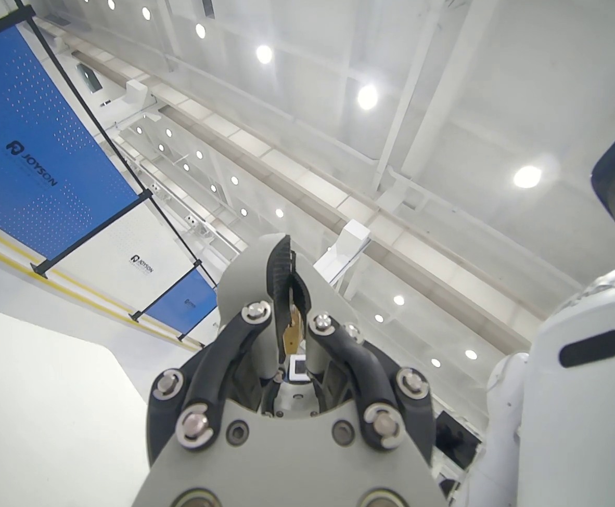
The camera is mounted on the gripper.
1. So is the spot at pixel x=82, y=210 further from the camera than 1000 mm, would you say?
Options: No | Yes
Yes
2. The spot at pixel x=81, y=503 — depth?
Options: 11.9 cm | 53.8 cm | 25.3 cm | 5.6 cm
25.3 cm
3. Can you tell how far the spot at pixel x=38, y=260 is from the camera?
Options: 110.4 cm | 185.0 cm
185.0 cm
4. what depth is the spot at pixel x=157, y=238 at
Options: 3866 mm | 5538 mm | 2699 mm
2699 mm
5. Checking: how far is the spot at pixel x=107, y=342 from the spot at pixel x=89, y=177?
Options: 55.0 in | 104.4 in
55.0 in
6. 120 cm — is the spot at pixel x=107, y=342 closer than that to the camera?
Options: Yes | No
No
